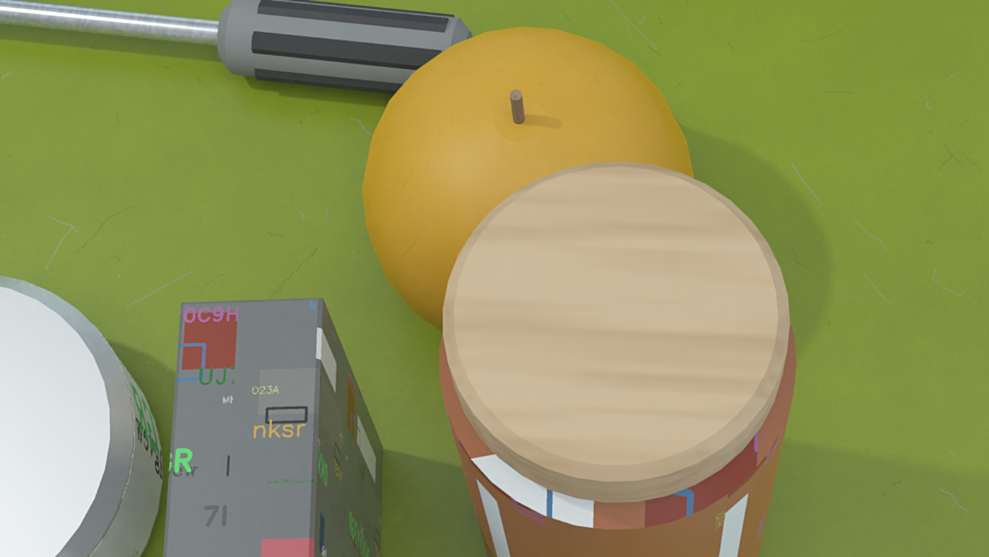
Which of these is closer to the viewer: the jar at (618, 368) or the screwdriver at (280, 37)? The nearer one is the jar.
how far is the jar at (618, 368) from the screwdriver at (280, 37) in real life I'd say 19.1 centimetres.
Guess how far point (594, 143) is from the lens. It's roughly 37.9 centimetres from the lens.
How far away does point (529, 394) sit from the point where this was shot? 28.6 centimetres or so.
What depth does the camera see point (604, 550) at? Looks like 30.9 centimetres.
